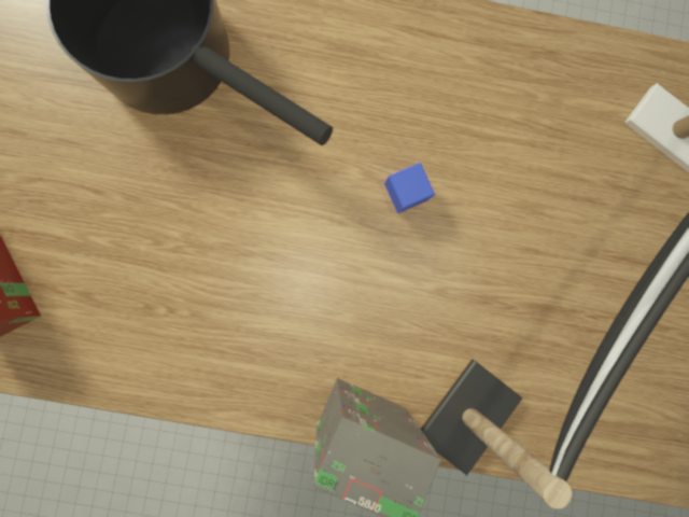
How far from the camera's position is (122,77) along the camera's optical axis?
55.2 cm

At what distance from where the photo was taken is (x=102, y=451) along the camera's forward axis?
1.294 meters

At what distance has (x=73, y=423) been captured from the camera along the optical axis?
129.5cm

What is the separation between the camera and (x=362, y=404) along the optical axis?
45.6 centimetres

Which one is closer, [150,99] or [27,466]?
[150,99]

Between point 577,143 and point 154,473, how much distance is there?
1.348 meters

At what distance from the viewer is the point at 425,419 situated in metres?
0.545

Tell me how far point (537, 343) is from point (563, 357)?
3.7 cm

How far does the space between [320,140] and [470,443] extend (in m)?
0.386

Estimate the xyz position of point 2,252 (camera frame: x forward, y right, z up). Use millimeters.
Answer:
(523, -397, 7)

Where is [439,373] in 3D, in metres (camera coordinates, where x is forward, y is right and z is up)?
(0.549, 0.116, -0.140)

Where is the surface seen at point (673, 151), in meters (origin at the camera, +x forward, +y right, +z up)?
(0.567, 0.414, 0.135)

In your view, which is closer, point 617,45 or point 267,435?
point 267,435

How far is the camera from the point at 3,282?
0.498 meters

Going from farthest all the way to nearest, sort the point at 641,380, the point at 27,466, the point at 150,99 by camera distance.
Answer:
the point at 27,466, the point at 641,380, the point at 150,99

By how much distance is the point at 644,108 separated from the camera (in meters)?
0.568

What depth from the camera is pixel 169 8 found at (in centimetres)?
56.0

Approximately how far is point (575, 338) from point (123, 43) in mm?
668

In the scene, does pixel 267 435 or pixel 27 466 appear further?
pixel 27 466

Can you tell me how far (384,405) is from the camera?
501mm

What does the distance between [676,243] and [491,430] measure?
246 millimetres

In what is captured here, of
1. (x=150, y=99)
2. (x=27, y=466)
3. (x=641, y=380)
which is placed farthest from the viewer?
(x=27, y=466)

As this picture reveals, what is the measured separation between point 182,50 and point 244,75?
0.160 meters
